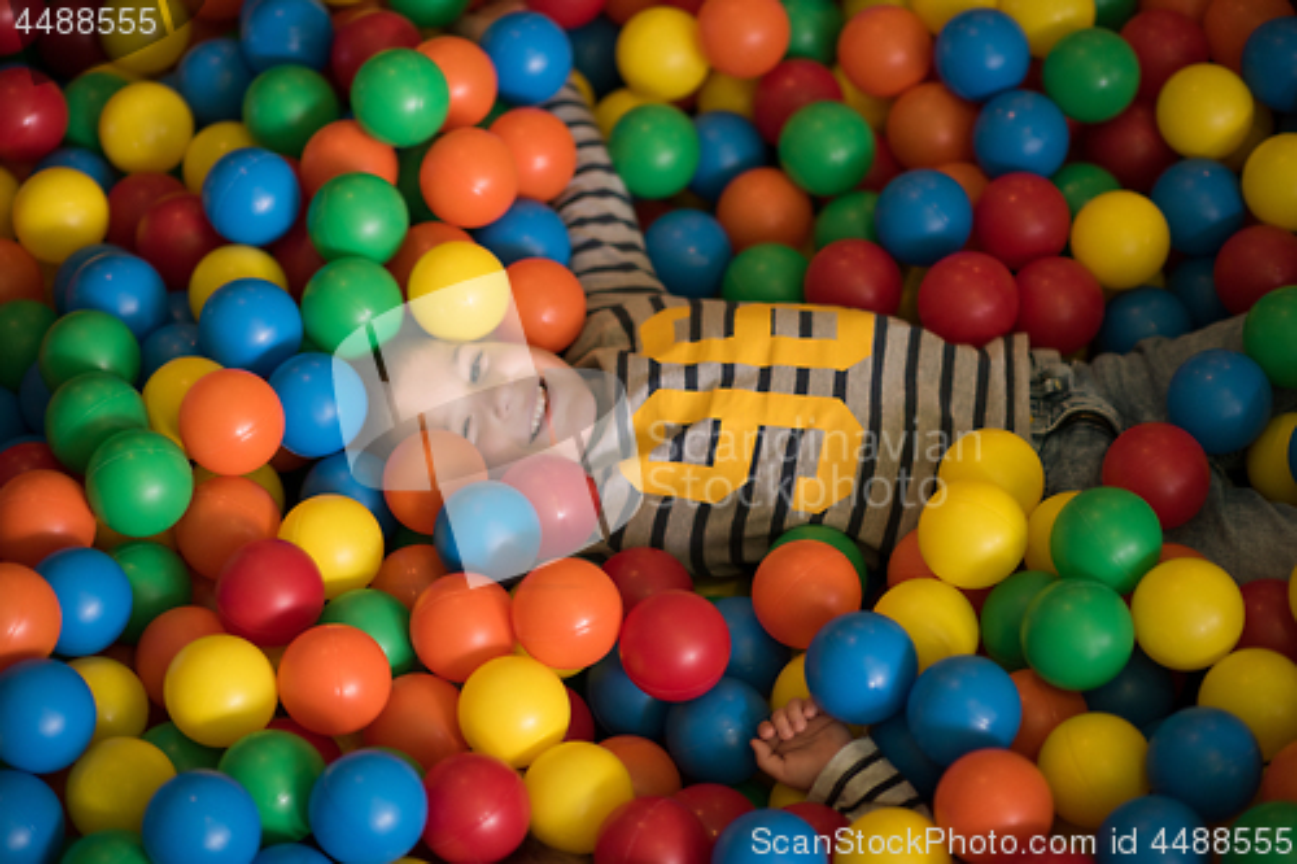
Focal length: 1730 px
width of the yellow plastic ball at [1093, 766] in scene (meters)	0.070
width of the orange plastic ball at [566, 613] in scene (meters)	0.070
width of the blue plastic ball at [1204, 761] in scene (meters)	0.067
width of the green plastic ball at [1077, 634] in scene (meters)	0.070
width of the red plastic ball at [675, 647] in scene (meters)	0.070
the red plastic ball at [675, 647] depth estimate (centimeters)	112.2
